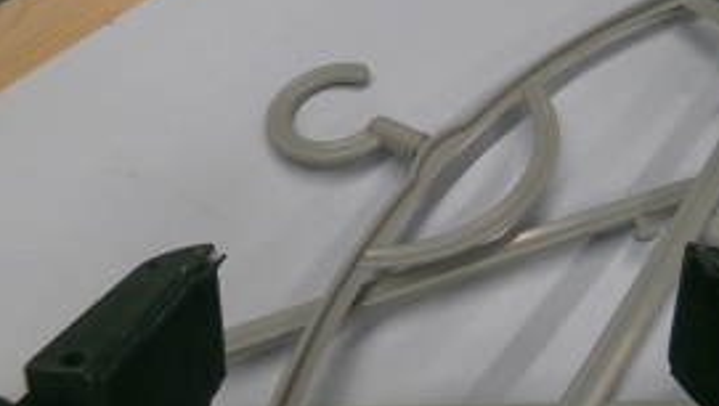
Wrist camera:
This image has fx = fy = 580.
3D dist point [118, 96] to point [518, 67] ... 19.8 cm
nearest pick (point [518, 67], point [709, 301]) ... point [709, 301]
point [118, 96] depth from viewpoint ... 29.3 cm
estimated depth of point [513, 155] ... 25.5 cm
